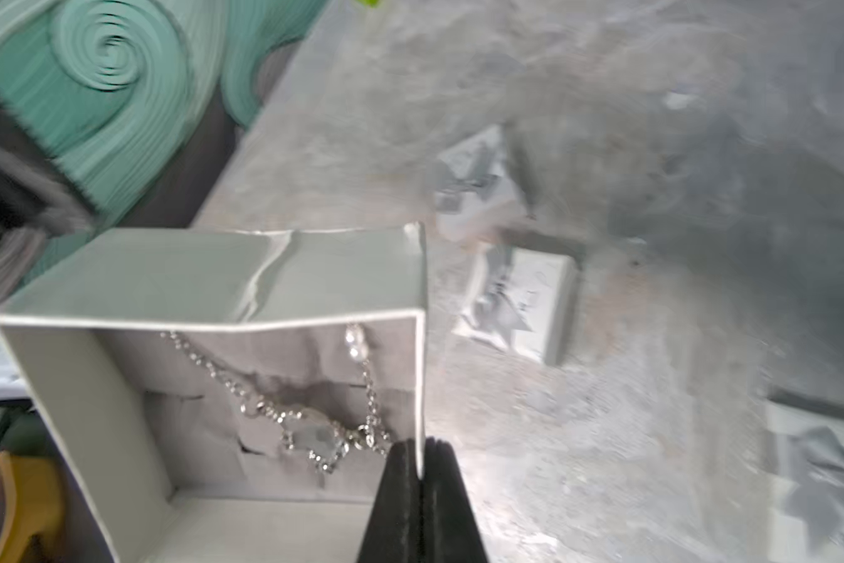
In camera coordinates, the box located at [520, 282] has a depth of 33.7 centimetres.
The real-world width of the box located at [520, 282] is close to 7.9 centimetres.
